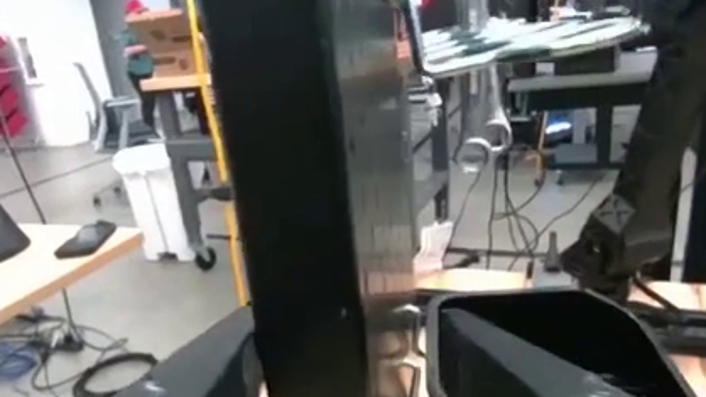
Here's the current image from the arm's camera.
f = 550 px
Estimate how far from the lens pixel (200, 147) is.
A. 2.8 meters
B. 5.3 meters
A
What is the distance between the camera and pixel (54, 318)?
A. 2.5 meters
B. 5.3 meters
A
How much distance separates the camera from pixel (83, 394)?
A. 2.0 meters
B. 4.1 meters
A
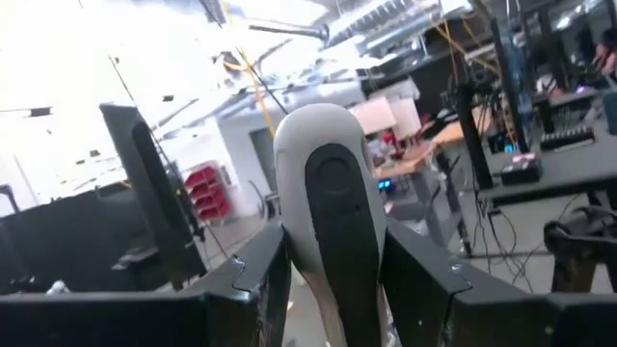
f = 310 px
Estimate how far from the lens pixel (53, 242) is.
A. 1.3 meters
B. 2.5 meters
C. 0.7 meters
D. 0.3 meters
B
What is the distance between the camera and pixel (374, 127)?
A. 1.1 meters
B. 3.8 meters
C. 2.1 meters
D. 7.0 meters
C
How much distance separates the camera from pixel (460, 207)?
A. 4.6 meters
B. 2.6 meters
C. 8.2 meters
B
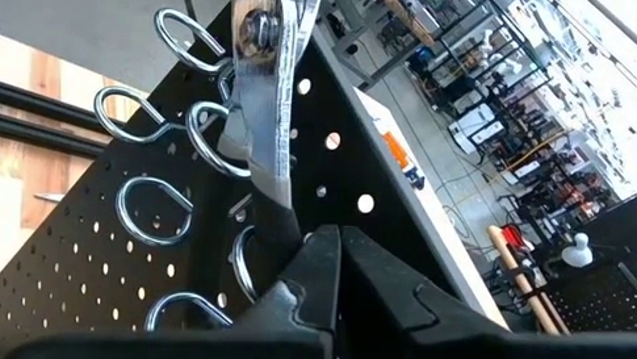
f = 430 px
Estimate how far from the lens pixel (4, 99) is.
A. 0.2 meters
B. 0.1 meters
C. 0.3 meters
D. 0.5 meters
D
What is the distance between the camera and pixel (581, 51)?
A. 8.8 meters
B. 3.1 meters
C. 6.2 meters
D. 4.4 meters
D
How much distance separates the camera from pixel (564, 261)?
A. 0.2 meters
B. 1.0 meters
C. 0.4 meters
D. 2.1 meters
D
